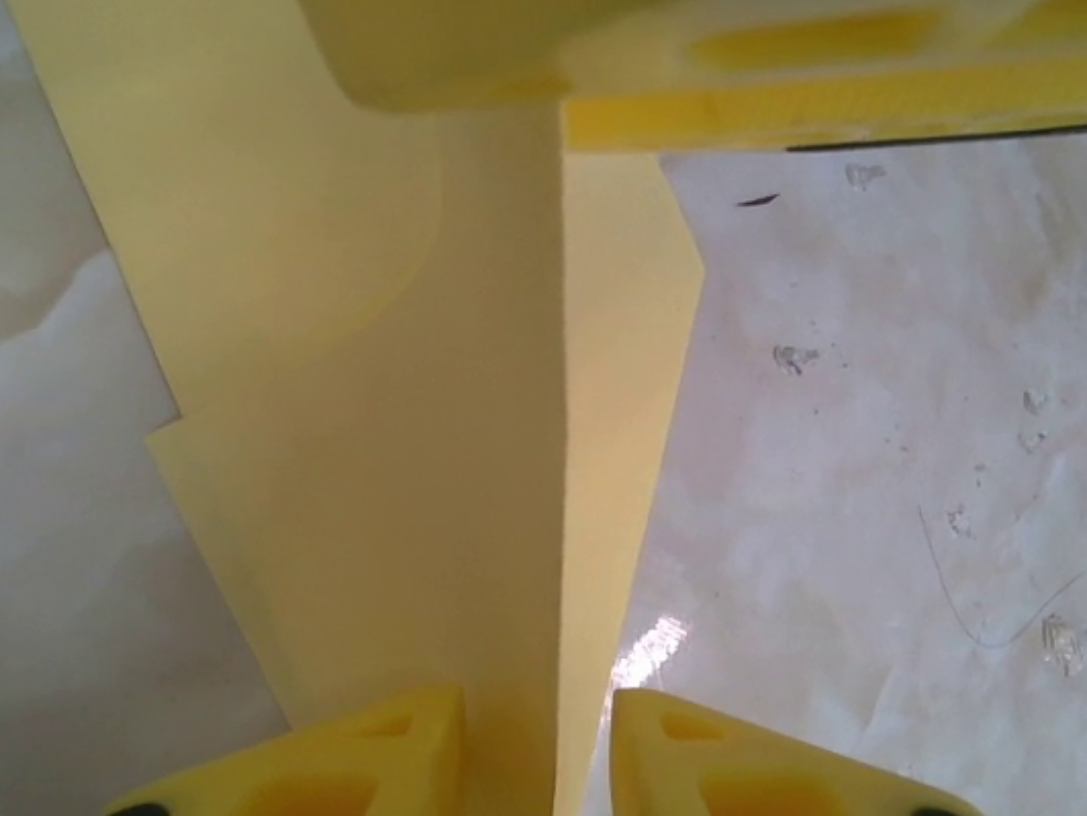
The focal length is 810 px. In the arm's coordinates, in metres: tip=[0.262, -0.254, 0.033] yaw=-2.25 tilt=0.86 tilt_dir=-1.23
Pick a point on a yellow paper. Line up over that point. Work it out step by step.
Yellow paper: pixel (268, 209)
Spot straight below the gripper: (471, 713)
Gap right in the picture ~ -0.033 m
Gap up in the picture ~ 0.066 m
Picture right, in the arm's axes = (cos(yaw), sin(yaw)) = (cos(-2.25), sin(-2.25)) = (-0.628, -0.778)
Picture up, in the arm's axes = (-sin(yaw), cos(yaw)) = (0.778, -0.628)
Move = gap right * picture right + gap up * picture up = -0.033 * (-0.628, -0.778) + 0.066 * (0.778, -0.628) = (0.072, -0.016) m
New position = tip + move = (0.262, -0.254) + (0.072, -0.016) = (0.334, -0.270) m
Length of the move = sqrt(0.072**2 + (-0.016)**2) = 0.074 m
Lined up before the move (within 0.02 m)? 0.074 >= 0.02, so no
